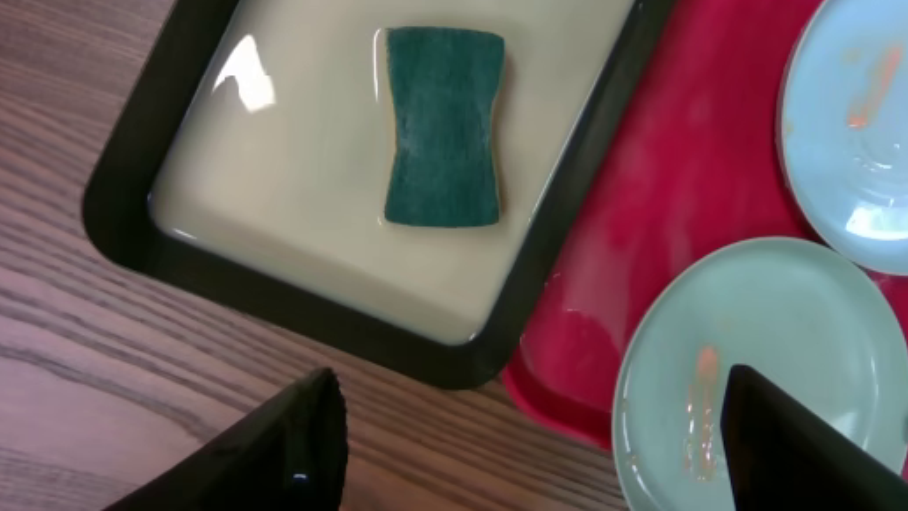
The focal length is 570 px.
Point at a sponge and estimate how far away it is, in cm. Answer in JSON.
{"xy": [441, 125], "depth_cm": 25.6}
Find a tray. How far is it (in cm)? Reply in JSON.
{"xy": [677, 143], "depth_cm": 30.8}
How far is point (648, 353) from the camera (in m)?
0.30
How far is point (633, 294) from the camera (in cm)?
31.0
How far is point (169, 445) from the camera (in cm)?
27.2
